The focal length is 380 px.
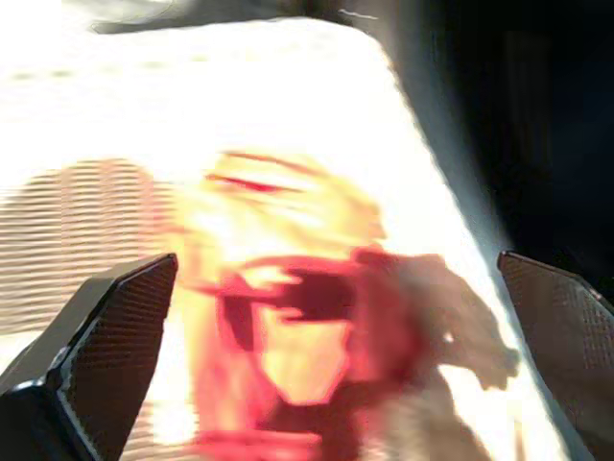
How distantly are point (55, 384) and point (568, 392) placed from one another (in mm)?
98

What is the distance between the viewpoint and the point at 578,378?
0.259ft

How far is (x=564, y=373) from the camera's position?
0.270ft

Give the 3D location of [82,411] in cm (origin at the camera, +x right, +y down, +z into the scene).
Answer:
(-3.5, 2.9, 5.9)

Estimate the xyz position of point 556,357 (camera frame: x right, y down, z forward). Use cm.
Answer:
(5.8, 2.9, 8.5)

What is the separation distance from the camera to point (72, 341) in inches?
2.34

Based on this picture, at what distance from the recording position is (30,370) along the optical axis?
0.05m

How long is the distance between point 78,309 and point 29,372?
1.6 cm

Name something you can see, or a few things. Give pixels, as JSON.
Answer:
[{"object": "red garment", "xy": [289, 318]}]

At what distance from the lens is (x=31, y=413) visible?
0.169 ft

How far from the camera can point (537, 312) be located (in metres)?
0.09

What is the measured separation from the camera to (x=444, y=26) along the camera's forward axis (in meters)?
0.17

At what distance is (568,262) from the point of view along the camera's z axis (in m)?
0.20
